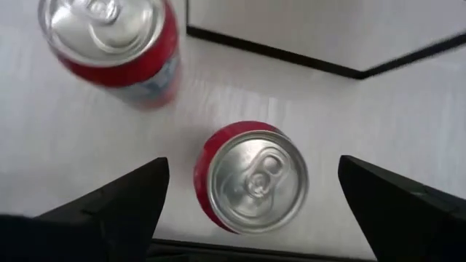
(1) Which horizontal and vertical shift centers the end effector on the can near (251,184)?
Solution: Left 0.1 centimeters, then down 1.1 centimeters
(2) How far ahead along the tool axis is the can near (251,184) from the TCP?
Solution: 0.6 centimeters
